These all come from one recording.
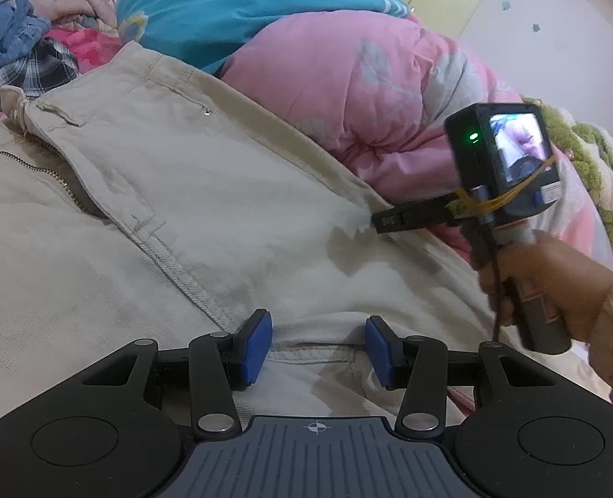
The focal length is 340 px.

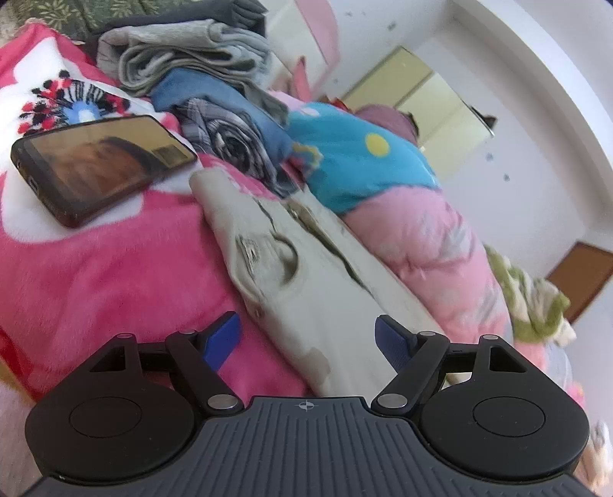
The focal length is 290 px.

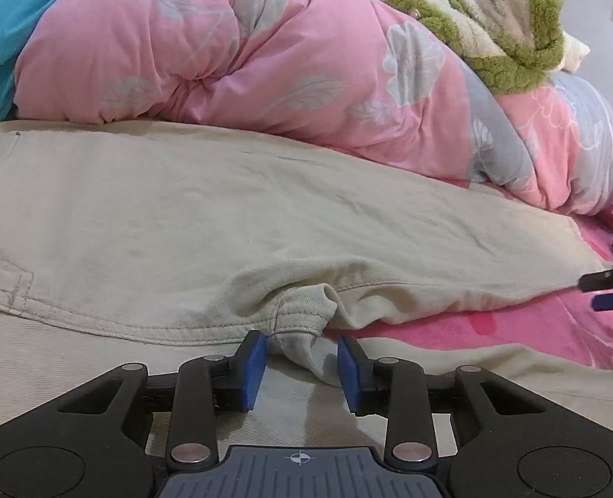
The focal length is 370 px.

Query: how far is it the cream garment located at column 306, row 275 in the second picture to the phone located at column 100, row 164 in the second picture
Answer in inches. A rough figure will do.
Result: ~7 inches
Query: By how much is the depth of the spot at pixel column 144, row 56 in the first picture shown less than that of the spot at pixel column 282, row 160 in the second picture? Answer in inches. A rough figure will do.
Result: 5 inches
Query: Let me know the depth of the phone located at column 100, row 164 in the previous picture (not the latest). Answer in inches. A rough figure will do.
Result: ~5 inches
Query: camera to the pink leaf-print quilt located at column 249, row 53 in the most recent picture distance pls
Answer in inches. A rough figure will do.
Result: ~13 inches
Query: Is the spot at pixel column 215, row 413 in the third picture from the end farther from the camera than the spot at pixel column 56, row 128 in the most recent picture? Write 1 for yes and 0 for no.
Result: 0
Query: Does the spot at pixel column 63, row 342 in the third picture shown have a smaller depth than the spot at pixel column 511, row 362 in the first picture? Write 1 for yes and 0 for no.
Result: 0
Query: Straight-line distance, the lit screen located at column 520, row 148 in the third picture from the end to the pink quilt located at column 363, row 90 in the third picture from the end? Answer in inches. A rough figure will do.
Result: ~7 inches
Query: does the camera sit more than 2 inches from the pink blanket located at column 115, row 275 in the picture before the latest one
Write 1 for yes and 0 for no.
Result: 1
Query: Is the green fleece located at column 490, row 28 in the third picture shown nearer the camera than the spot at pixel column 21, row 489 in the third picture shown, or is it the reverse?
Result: The spot at pixel column 21, row 489 in the third picture shown
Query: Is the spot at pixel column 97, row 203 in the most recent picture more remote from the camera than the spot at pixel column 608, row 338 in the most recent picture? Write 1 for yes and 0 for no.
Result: 0
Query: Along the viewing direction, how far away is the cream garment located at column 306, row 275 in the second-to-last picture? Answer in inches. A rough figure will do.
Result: ~9 inches
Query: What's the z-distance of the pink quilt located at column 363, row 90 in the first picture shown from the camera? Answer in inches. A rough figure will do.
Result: ~12 inches
